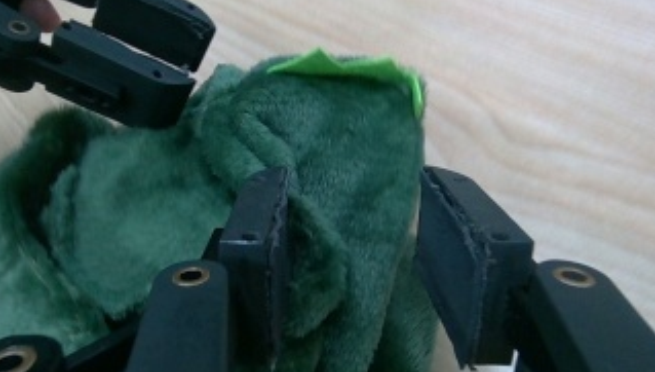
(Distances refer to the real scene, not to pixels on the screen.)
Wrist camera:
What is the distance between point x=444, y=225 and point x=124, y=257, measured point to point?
77 millimetres
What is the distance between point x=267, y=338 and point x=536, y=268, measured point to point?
44 millimetres
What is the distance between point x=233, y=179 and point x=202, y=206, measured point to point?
14 millimetres
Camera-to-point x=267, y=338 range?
75 millimetres
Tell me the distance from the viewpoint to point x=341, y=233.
94 millimetres
